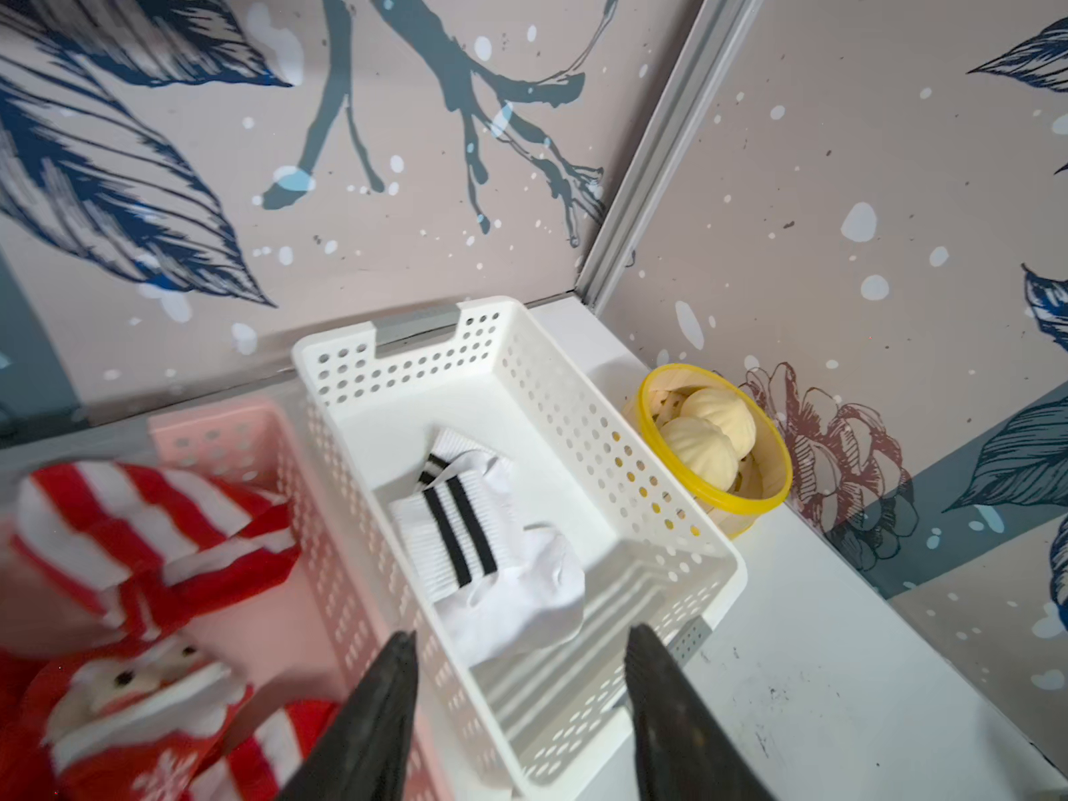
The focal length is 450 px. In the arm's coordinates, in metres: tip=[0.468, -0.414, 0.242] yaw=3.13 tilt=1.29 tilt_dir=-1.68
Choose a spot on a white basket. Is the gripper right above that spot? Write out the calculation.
White basket: pixel (579, 416)
Where the gripper would land: (389, 793)
Gap right in the image: about 0.114 m
Gap up in the image: about 0.238 m
Image right, in the arm's axes = (cos(yaw), sin(yaw)) = (cos(3.13), sin(3.13)) = (-1.000, 0.012)
Image up, in the arm's axes = (-sin(yaw), cos(yaw)) = (-0.012, -1.000)
Move = gap right * image right + gap up * image up = 0.114 * (-1.000, 0.012) + 0.238 * (-0.012, -1.000) = (-0.117, -0.237) m
Target = tip + move = (0.468, -0.414) + (-0.117, -0.237) = (0.351, -0.651) m
Length of the move = sqrt((-0.117)^2 + (-0.237)^2) = 0.264 m
Lined up (within 0.02 m)? 0.264 >= 0.02, so no
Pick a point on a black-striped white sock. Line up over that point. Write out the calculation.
Black-striped white sock: pixel (474, 548)
Where the gripper would land: (389, 793)
Gap right in the image: about 0.030 m
Gap up in the image: about 0.114 m
Image right, in the arm's axes = (cos(yaw), sin(yaw)) = (cos(3.13), sin(3.13)) = (-1.000, 0.012)
Image up, in the arm's axes = (-sin(yaw), cos(yaw)) = (-0.012, -1.000)
Move = gap right * image right + gap up * image up = 0.030 * (-1.000, 0.012) + 0.114 * (-0.012, -1.000) = (-0.031, -0.114) m
Target = tip + move = (0.468, -0.414) + (-0.031, -0.114) = (0.437, -0.528) m
Length of the move = sqrt((-0.031)^2 + (-0.114)^2) = 0.118 m
Already lined up (within 0.02 m)? 0.118 >= 0.02, so no
